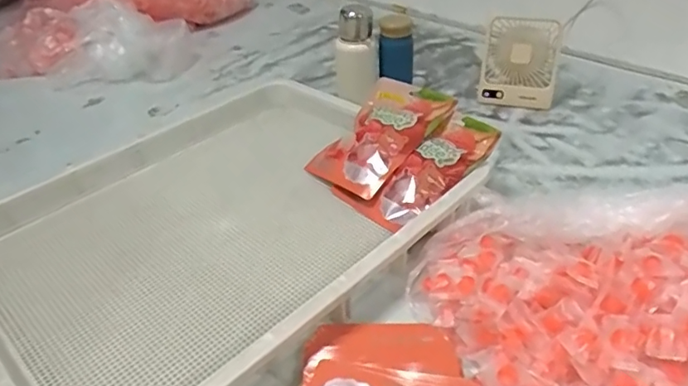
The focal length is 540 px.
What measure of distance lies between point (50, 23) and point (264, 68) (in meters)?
0.51

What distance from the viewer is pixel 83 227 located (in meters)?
0.85

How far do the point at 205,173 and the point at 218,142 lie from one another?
0.06 m

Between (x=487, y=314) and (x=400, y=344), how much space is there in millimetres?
98

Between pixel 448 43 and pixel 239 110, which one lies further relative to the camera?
pixel 448 43

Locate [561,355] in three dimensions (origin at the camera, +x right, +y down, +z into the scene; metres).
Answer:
(0.216, 0.162, 0.536)

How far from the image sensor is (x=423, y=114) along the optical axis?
2.670 feet

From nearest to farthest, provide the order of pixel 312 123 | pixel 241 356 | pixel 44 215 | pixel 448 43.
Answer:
pixel 241 356
pixel 44 215
pixel 312 123
pixel 448 43

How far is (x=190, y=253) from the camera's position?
2.319 ft

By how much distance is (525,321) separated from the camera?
56.2 cm

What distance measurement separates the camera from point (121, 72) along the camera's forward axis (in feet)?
4.04

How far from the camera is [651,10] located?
1.08 meters

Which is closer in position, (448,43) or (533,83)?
(533,83)

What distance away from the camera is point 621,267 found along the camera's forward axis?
1.890 feet

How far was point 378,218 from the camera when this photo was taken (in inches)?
29.53

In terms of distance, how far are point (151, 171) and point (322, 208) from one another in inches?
12.62

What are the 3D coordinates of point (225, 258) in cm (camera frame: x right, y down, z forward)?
(-15.8, 8.7, 72.3)

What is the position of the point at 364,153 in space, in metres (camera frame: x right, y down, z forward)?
(0.030, -0.058, 0.798)

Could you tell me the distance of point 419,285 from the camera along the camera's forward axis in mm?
644

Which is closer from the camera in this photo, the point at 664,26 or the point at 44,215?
the point at 44,215

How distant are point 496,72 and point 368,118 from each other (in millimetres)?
346

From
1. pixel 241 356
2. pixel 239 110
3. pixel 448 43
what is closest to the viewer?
pixel 241 356

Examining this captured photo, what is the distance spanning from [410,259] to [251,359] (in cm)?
25.4
